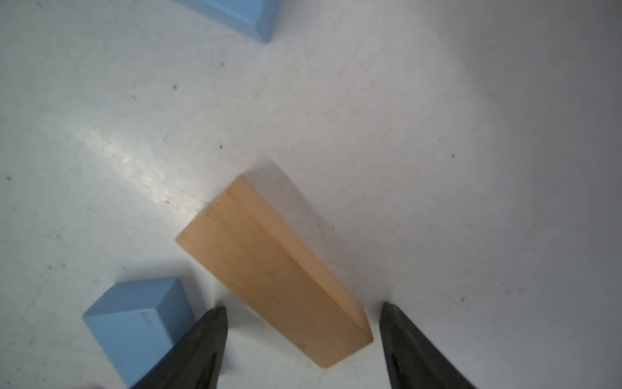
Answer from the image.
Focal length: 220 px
<question>Vertical offset of the plain tan block at (320, 301) w.r.t. gripper axis, tool frame. (in mm) Digits only. Use signs: + is down.</question>
<answer>-24</answer>
<question>How far is the plain tan block at (320, 301) from me, looking through this camera (mm)? Digits only.</question>
<answer>74</answer>
<question>Estimate how far the plain tan block at (320, 301) sits to the left or right of the gripper tips. (in mm) Digits only. Use signs: + is right.</question>
<answer>5</answer>
<question>Looking at the image, does the light blue block at (139, 319) sit to the right of the end effector?</question>
<answer>no</answer>
<question>From where this photo was taken, how far away is the light blue block at (139, 319) (mm)? Digits only.</question>
<answer>75</answer>
